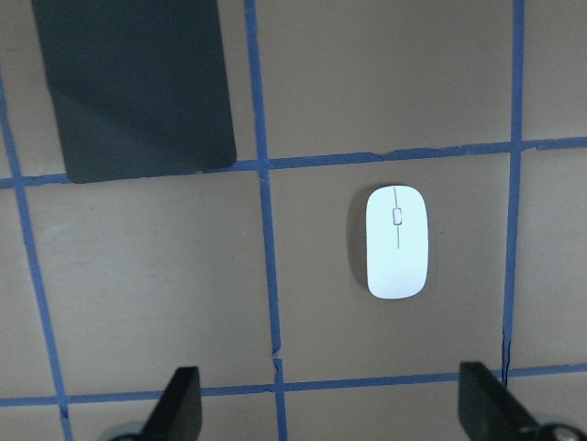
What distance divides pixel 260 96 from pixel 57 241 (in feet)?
0.813

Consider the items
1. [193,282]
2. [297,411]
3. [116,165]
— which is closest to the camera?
[116,165]

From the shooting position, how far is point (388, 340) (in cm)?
44.8

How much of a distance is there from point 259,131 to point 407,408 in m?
0.337

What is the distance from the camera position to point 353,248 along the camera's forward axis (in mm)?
425

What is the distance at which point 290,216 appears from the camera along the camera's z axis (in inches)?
16.45

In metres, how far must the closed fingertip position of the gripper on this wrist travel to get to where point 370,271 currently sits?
0.257

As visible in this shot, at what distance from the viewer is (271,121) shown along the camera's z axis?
1.303 ft

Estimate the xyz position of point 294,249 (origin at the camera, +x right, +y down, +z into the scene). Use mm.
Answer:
(-4, 32, 425)

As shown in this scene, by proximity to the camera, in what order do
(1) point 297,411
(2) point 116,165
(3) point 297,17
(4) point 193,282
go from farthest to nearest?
(1) point 297,411 > (4) point 193,282 > (2) point 116,165 > (3) point 297,17

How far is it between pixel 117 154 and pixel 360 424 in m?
0.382

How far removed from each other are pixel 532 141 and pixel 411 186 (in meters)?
0.121

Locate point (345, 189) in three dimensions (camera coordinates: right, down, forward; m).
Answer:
(0.045, -0.027, 0.412)

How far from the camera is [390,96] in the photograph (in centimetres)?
39.3

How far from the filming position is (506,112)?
396 millimetres

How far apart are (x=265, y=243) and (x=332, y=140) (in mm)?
120

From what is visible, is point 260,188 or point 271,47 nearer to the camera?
point 271,47

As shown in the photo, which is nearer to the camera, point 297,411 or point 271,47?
point 271,47

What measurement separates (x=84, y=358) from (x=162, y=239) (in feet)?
0.532

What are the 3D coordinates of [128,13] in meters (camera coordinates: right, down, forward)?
(-0.150, -0.180, 0.373)

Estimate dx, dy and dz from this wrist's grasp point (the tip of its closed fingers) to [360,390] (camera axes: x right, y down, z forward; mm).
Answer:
(56, 127, 301)

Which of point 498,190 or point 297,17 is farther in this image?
point 498,190

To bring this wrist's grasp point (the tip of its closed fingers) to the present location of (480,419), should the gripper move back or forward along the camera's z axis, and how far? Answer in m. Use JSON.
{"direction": "back", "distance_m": 0.030}

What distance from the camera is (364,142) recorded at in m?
0.402

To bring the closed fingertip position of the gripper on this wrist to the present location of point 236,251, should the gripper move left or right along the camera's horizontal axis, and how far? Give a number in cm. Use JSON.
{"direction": "left", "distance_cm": 7.4}

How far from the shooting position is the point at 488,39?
1.254 feet

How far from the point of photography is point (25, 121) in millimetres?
396
